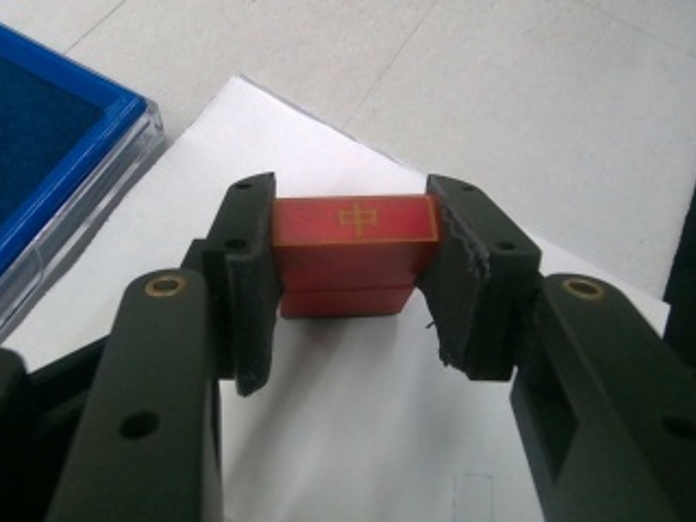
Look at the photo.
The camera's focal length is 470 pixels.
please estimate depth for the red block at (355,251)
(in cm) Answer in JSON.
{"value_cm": 9.8}
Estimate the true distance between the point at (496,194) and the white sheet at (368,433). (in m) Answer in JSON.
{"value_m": 0.083}
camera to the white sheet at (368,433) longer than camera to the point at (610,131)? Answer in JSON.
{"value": false}
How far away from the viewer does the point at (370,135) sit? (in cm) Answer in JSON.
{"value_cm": 15.2}
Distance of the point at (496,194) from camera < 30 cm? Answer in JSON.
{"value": true}
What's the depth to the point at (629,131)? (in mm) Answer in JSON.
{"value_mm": 169}
